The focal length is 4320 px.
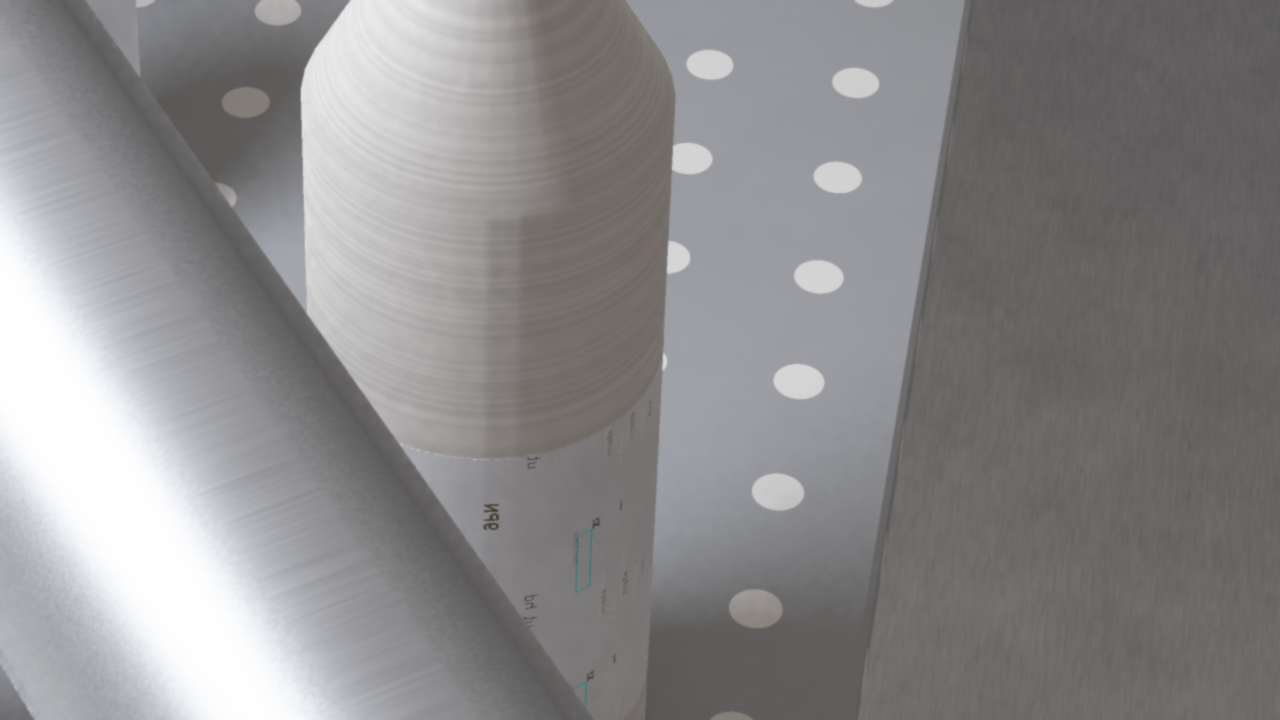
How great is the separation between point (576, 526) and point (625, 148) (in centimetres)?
11.3

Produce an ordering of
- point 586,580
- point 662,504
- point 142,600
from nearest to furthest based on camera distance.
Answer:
point 142,600 < point 586,580 < point 662,504

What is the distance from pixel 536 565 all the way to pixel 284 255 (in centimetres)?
28.1

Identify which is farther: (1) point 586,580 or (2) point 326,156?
(1) point 586,580

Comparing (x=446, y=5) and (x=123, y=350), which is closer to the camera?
(x=123, y=350)

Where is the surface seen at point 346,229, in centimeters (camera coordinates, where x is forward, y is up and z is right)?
(100.3, 3.0, -6.8)

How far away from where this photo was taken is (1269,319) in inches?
103.44

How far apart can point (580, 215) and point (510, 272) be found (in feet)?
0.070

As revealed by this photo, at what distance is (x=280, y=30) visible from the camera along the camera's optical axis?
4.585ft

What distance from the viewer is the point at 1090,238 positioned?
267.7 cm

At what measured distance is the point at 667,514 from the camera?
4.075 ft

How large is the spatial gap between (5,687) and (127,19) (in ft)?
0.663

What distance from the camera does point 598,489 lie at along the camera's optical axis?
105.6 centimetres

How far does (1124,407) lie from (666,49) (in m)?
1.209

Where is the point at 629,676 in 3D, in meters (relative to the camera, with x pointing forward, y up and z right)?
(1.121, -0.082, -0.003)

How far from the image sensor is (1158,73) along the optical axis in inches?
110.12

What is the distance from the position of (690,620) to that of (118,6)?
0.794 feet

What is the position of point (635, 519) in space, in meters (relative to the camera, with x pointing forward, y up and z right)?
(1.080, -0.040, -0.001)

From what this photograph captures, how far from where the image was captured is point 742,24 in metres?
1.408

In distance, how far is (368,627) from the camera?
610 mm

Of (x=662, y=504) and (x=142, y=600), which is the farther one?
(x=662, y=504)

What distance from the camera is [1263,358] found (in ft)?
8.536

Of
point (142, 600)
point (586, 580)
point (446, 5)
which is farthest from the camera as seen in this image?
point (586, 580)
